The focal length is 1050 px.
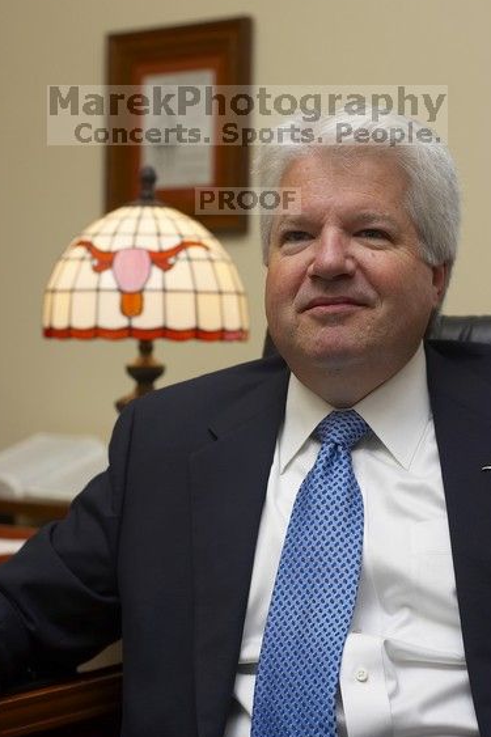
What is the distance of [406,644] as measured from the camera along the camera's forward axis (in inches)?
57.5

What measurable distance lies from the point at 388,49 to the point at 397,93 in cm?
14

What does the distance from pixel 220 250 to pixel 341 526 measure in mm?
1169

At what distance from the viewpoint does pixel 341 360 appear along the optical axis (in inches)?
61.0

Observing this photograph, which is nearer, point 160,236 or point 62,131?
point 160,236

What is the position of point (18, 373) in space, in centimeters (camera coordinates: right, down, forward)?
(-81, 2, 377)

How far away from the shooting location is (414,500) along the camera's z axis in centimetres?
156

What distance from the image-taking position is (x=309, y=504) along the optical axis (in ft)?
5.11

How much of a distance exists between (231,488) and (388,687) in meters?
0.38

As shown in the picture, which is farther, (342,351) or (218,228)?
(218,228)

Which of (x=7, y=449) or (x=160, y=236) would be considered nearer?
(x=160, y=236)

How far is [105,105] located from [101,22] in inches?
11.1

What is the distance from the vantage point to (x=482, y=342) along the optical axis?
1.94 m

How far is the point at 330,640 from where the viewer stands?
1.46 m

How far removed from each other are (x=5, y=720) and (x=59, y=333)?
1.14 meters

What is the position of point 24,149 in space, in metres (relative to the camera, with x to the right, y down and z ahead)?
(-0.79, -0.78, 3.74)

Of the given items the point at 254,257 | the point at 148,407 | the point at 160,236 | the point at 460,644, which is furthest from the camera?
the point at 254,257

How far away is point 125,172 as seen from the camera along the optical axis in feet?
11.5

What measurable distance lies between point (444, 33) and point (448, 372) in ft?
5.10

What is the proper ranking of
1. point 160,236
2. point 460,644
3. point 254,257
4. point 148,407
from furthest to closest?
1. point 254,257
2. point 160,236
3. point 148,407
4. point 460,644

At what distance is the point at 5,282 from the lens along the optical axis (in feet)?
12.4

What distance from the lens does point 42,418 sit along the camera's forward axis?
371 centimetres

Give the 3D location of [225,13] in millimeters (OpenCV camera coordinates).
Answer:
(-62, -1113, 3304)
